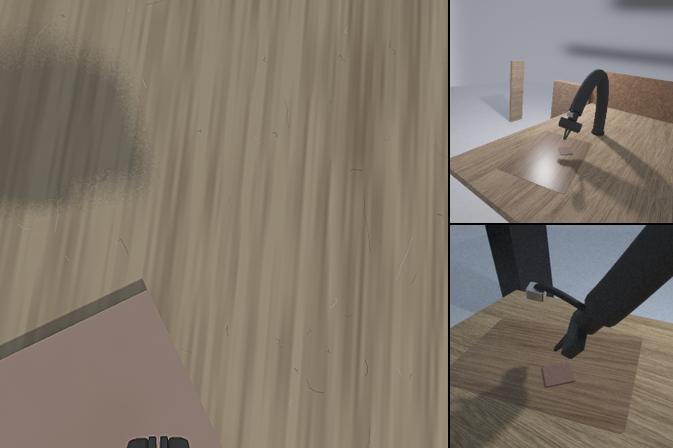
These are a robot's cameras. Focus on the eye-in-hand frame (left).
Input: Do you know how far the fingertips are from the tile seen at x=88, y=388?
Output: It measures 6.9cm.
